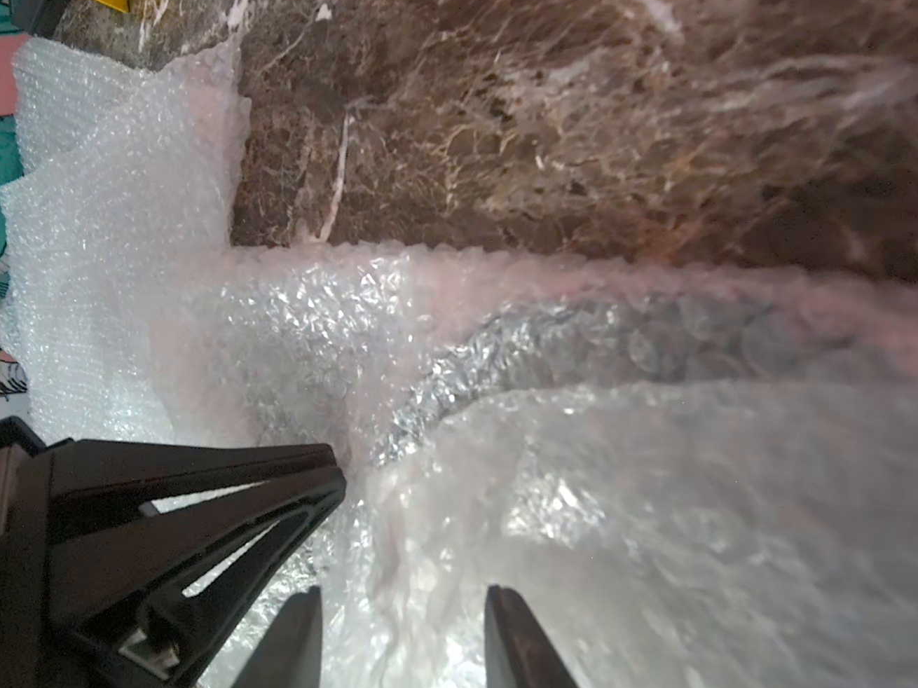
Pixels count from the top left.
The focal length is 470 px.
**How far apart are the fingertips and the bubble wrap at (755,469)? In centimeters, please.**
7.6 cm

